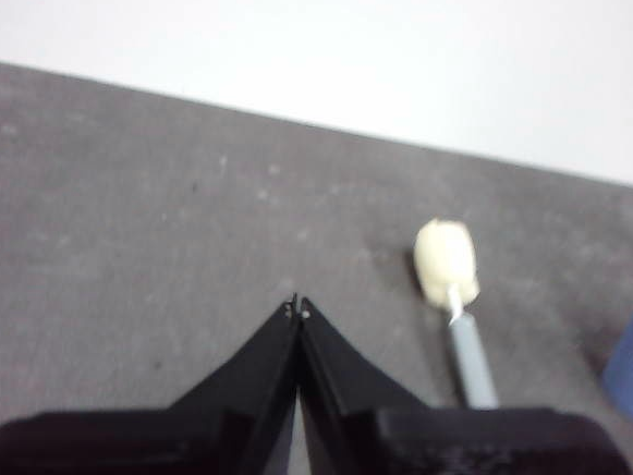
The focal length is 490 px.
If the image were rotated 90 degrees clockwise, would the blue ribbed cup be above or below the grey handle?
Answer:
below
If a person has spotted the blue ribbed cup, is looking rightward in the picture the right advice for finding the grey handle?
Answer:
no
